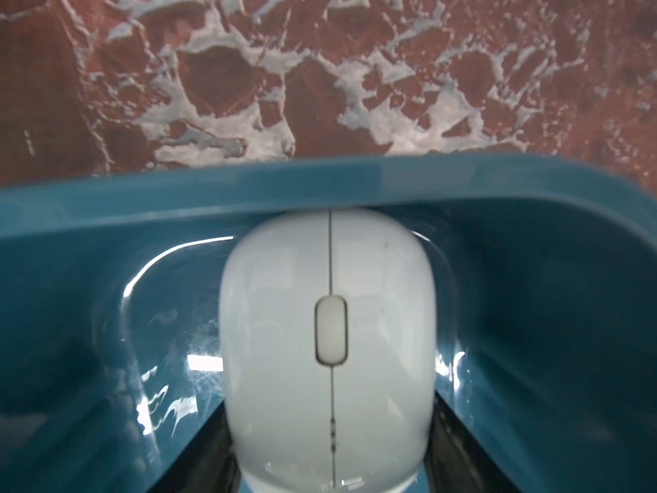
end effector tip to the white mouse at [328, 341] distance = 4 centimetres.
